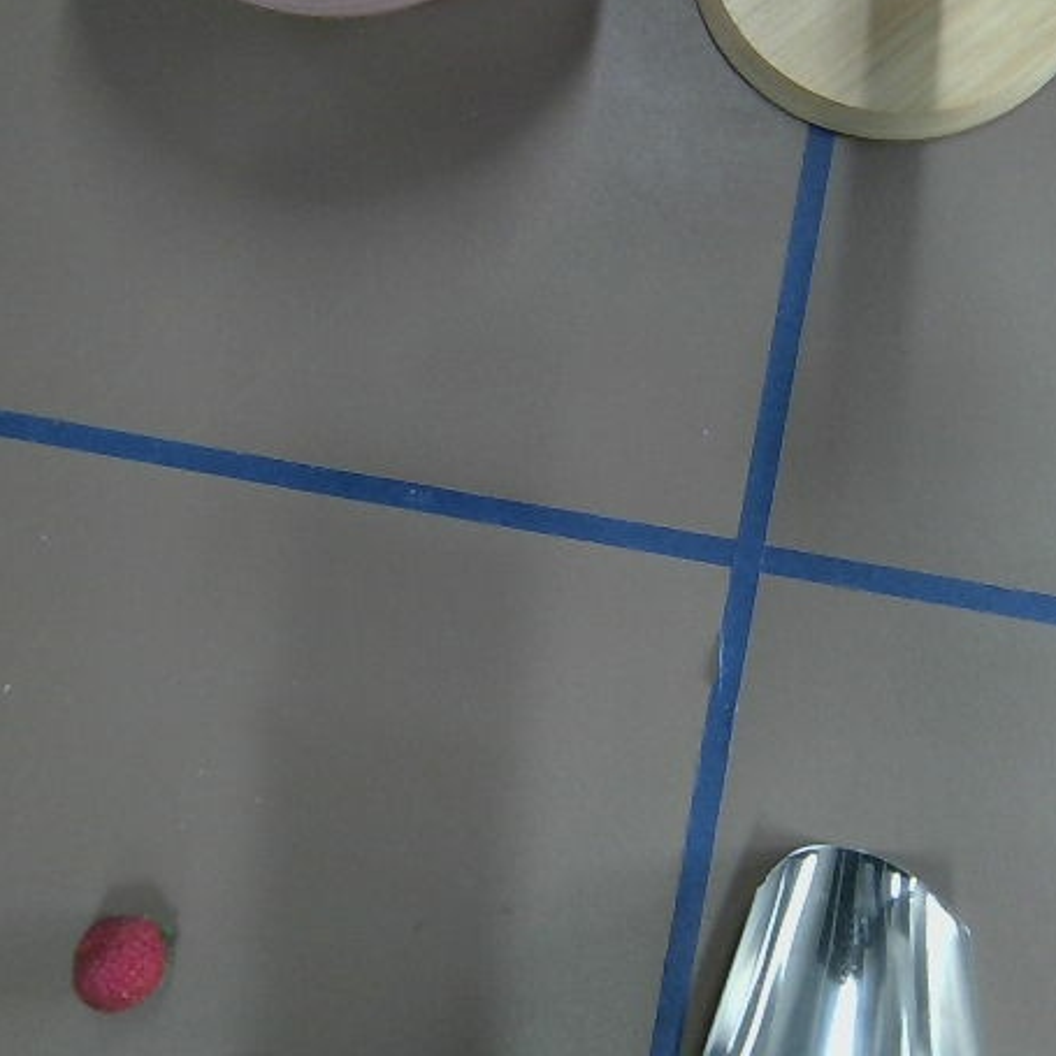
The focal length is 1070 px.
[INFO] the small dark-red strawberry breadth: 3.0 centimeters.
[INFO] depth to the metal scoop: 35.7 centimeters.
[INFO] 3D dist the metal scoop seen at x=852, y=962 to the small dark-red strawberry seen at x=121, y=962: 24.5 centimeters.
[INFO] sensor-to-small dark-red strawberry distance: 36.1 centimeters.
